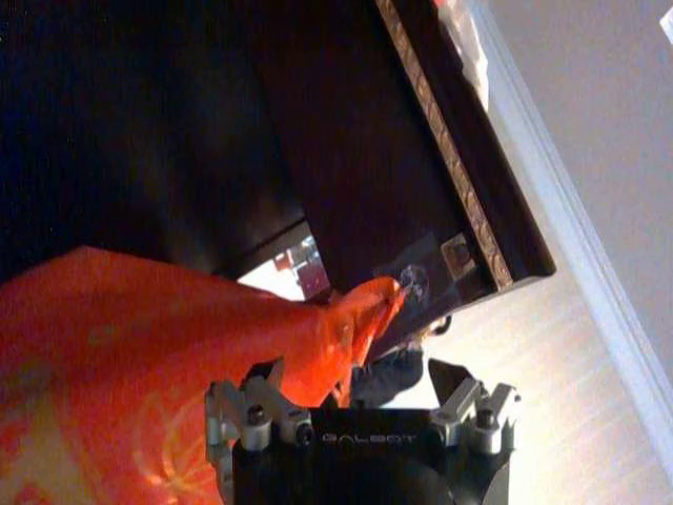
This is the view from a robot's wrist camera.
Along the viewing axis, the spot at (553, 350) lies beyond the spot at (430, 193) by 2.13 meters.
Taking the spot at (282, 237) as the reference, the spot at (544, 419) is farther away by 1.04 meters.
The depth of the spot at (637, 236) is 2.31 meters.
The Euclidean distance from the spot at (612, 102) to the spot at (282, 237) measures 2.34 meters.
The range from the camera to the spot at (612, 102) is 2.25 meters.
